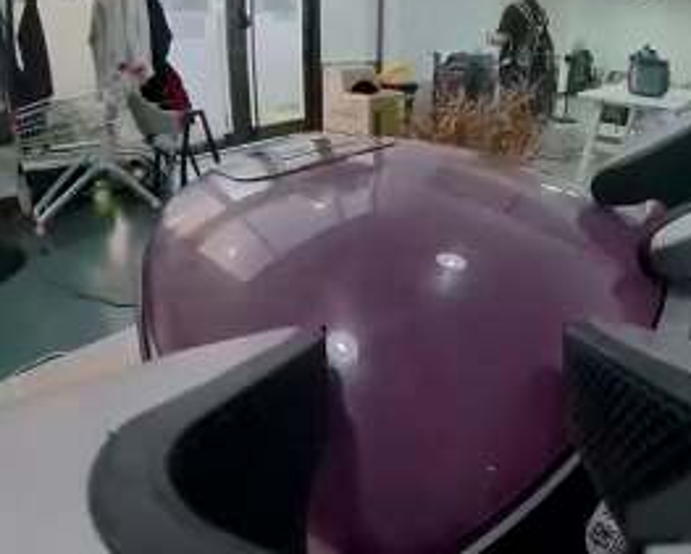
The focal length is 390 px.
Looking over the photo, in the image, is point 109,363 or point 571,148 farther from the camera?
point 571,148

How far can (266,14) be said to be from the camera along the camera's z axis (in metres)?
3.061

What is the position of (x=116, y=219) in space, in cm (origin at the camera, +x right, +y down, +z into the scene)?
(-138.6, -27.2, 236.2)

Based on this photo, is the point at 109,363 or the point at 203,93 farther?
the point at 203,93

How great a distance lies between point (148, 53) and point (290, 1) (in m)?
1.634

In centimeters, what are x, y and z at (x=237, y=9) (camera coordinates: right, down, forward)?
(-103.9, -216.9, 289.0)

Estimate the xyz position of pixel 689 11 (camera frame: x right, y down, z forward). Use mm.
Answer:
(5681, -4075, 3919)

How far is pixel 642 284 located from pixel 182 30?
352.0 cm

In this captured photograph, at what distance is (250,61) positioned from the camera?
3205mm

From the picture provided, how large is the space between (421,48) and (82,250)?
12.967 feet

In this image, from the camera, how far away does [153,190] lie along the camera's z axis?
2.609 m

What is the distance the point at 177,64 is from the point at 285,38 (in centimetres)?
104.4

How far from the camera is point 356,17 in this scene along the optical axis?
3.607 metres

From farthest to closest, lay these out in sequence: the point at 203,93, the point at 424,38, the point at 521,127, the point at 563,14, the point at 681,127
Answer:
the point at 563,14 → the point at 424,38 → the point at 203,93 → the point at 521,127 → the point at 681,127

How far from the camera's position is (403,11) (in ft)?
11.919

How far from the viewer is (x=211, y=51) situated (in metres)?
2.963

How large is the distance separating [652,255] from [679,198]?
3.48 inches

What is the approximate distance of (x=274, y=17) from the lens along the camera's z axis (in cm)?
311.0

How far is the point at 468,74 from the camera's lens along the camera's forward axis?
3570 mm

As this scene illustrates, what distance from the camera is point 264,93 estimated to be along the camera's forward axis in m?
3.450

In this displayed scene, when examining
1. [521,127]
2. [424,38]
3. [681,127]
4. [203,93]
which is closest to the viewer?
[681,127]

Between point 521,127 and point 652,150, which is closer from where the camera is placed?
point 652,150

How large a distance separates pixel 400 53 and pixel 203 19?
2.176m
